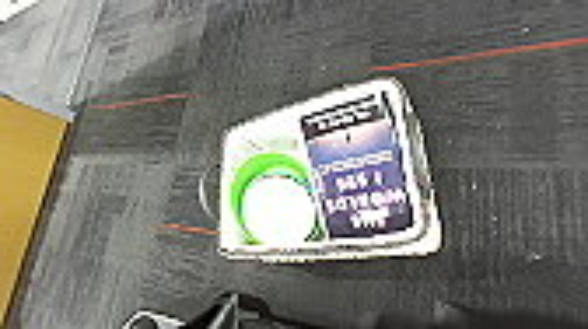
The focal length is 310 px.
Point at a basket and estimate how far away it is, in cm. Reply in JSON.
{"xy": [421, 183], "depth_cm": 46.7}
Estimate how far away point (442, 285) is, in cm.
55.7
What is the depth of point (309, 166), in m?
0.570
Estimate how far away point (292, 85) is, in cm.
85.2
